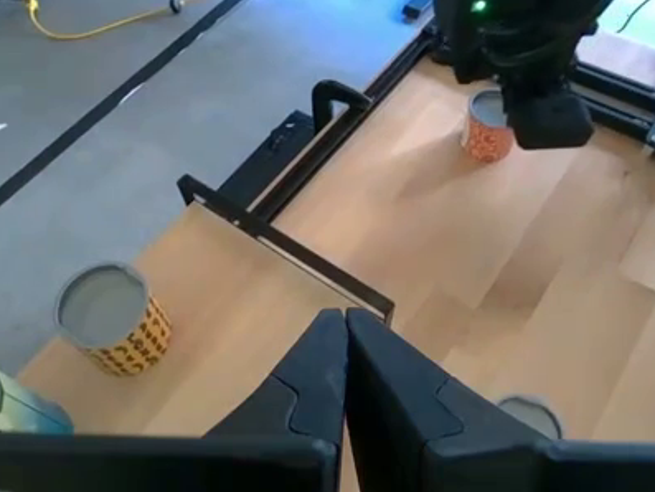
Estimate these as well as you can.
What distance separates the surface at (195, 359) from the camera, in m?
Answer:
0.385 m.
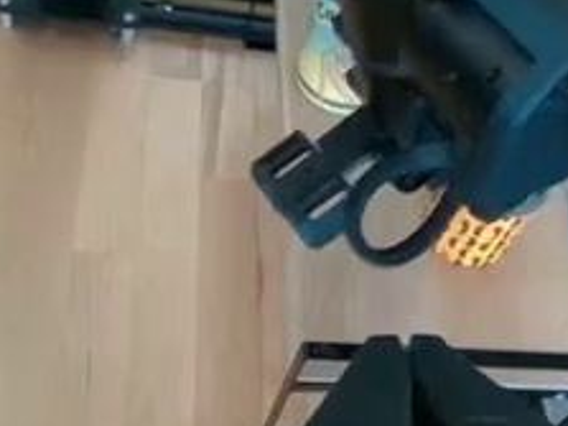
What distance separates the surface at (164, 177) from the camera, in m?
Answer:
0.692 m.
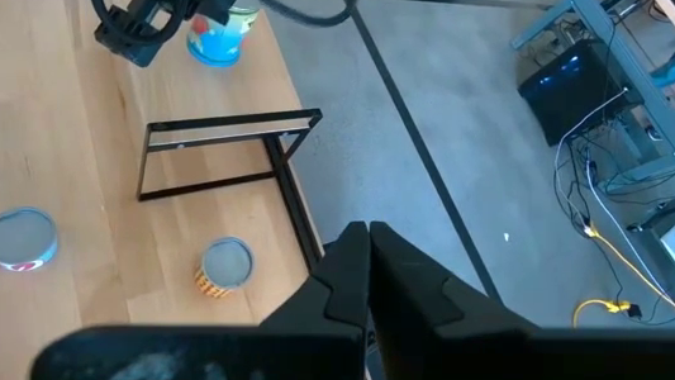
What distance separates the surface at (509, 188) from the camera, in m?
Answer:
2.284 m.
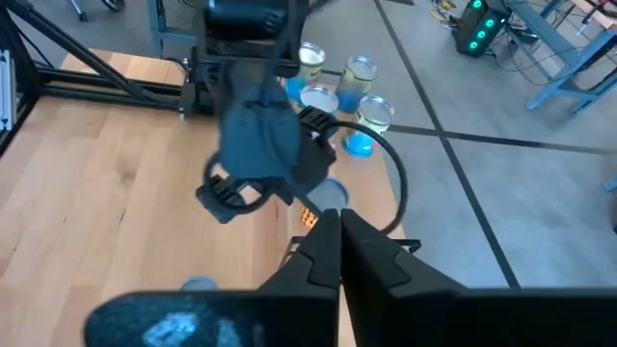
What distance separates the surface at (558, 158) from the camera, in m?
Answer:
2.558 m.
